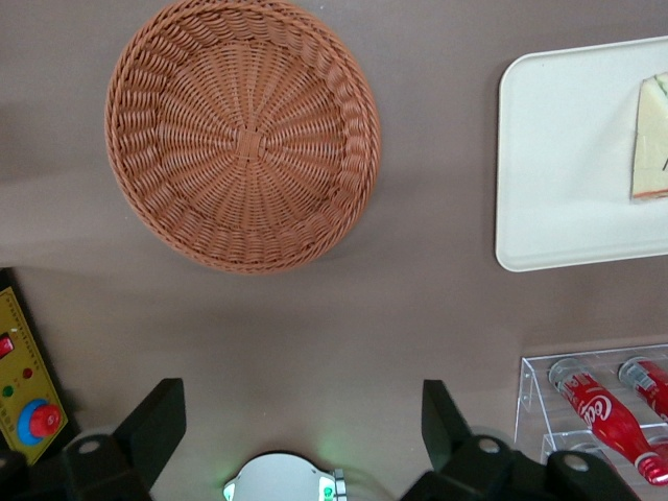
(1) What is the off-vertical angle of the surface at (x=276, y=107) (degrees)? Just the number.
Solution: 89
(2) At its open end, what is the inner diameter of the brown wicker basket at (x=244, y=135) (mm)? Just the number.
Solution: 274
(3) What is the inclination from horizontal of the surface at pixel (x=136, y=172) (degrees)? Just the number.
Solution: 57
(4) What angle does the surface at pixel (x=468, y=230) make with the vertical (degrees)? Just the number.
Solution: 90
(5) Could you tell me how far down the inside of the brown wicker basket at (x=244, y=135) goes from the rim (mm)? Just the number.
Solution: 46
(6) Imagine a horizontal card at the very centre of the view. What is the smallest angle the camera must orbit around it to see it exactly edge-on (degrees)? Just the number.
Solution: 69
